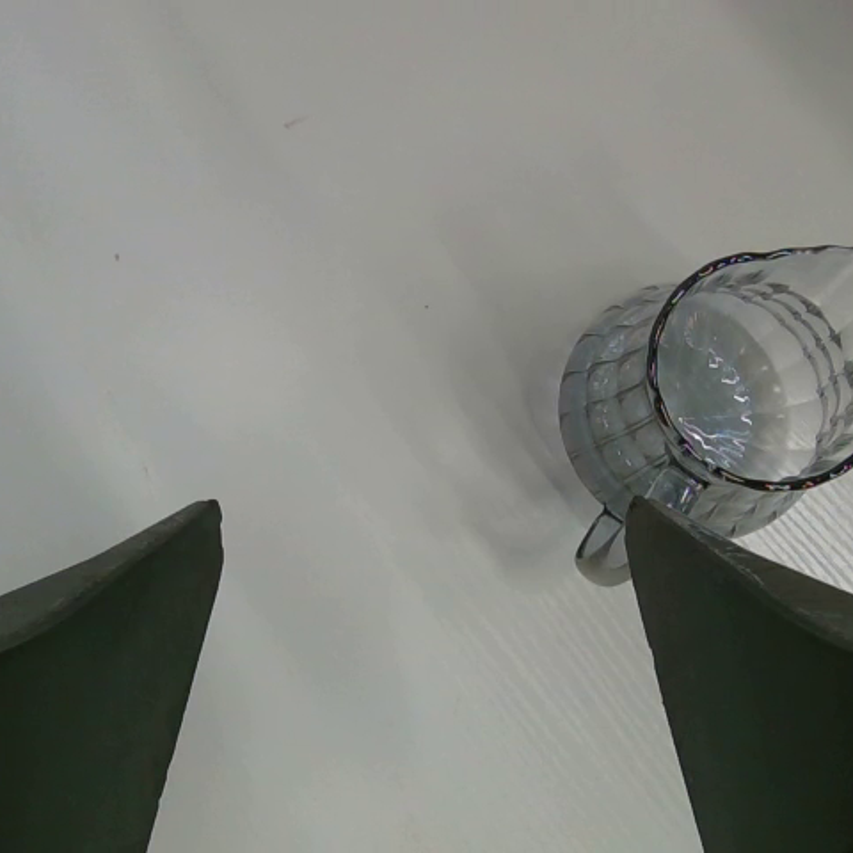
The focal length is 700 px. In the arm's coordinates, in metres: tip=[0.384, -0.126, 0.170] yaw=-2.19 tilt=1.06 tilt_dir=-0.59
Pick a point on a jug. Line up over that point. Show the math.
Jug: pixel (722, 391)
Going straight down, the gripper lands at: (449, 536)
Error right in the image ≈ 0.121 m
Error up in the image ≈ 0.061 m
Image right, in the arm's axes = (cos(yaw), sin(yaw)) = (cos(-2.19), sin(-2.19)) = (-0.580, -0.814)
Image up, in the arm's axes = (-sin(yaw), cos(yaw)) = (0.814, -0.580)
Move = error right · image right + error up · image up = 0.121 · (-0.580, -0.814) + 0.061 · (0.814, -0.580) = (-0.021, -0.134) m
New position = tip + move = (0.384, -0.126) + (-0.021, -0.134) = (0.363, -0.260) m
Length of the move = √((-0.021)² + (-0.134)²) = 0.136 m
Lined up already (within 0.02 m)? 0.136 ≥ 0.02, so no
